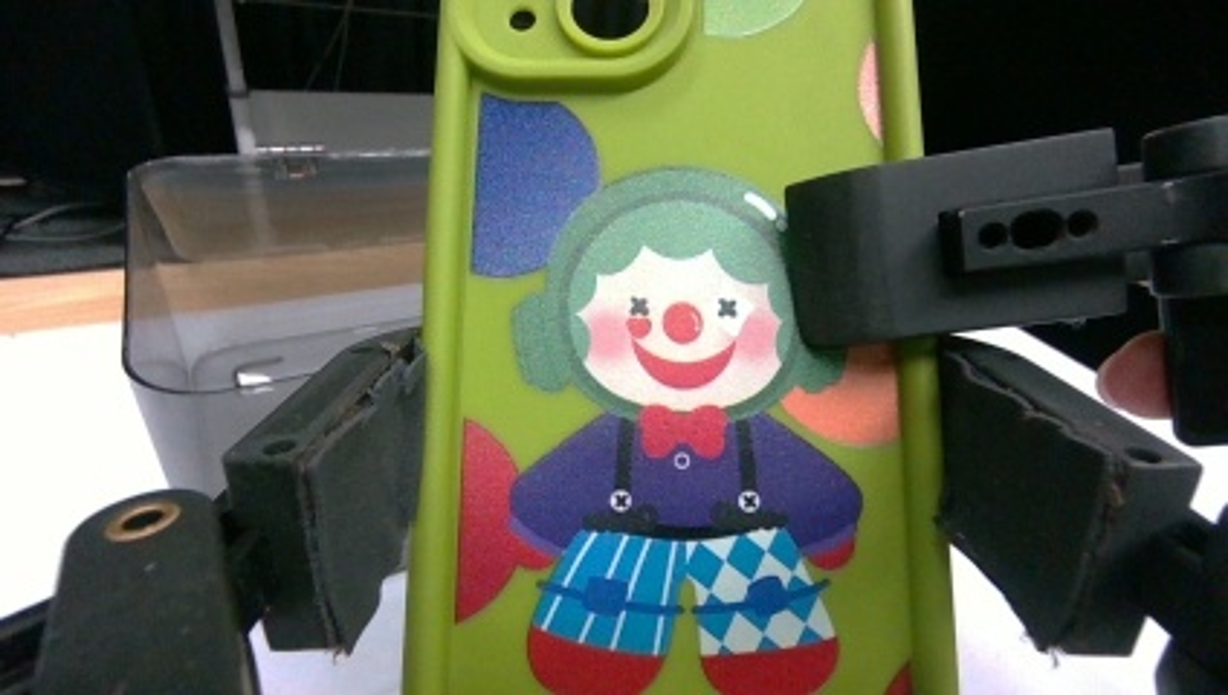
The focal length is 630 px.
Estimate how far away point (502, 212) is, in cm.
8.8
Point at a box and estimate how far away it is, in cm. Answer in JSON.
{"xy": [273, 238], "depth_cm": 31.3}
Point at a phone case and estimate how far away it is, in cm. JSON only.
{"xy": [679, 542], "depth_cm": 8.0}
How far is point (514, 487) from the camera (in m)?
0.082
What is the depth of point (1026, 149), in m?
0.079
